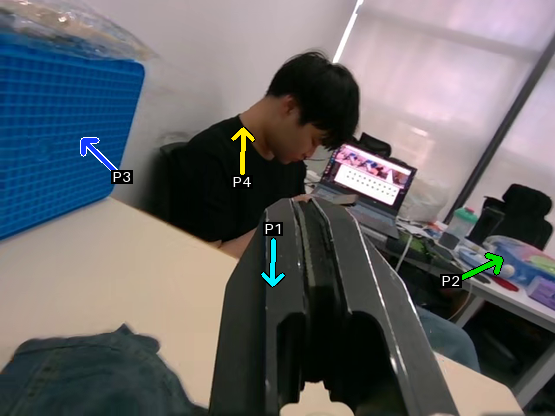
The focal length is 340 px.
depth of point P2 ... 141.2 cm.
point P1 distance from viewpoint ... 6.1 cm.
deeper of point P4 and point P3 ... Point P4.
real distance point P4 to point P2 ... 123.2 cm.
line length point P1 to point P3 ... 51.5 cm.
